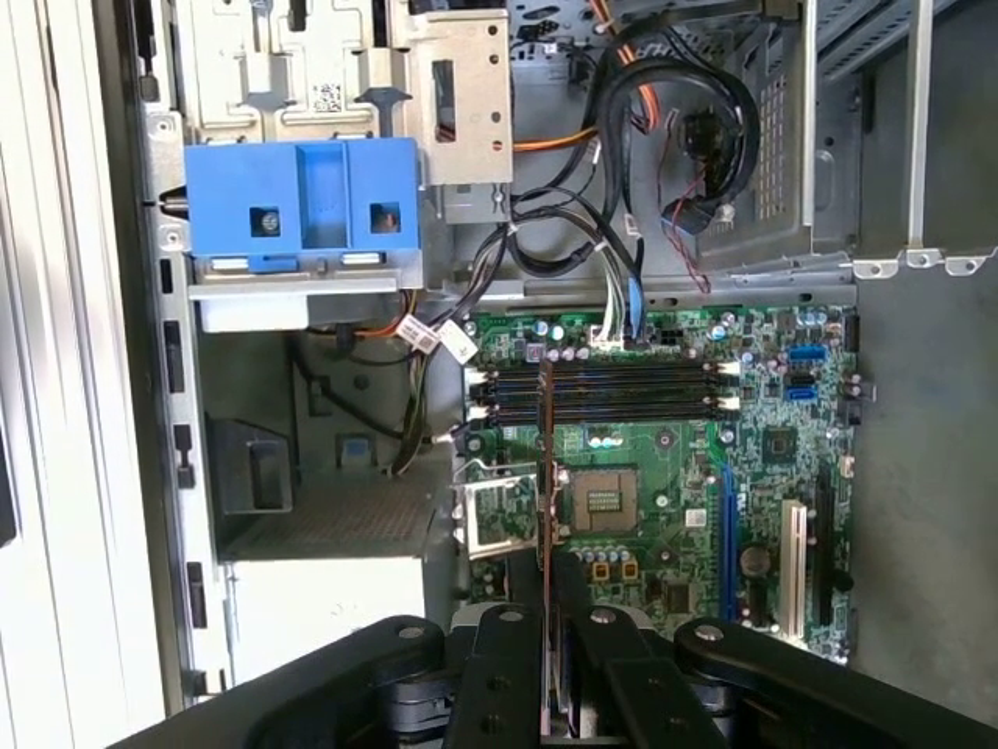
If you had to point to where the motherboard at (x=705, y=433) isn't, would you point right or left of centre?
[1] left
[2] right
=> [1]
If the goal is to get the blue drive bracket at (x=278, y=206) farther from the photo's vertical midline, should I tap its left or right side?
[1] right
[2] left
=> [1]
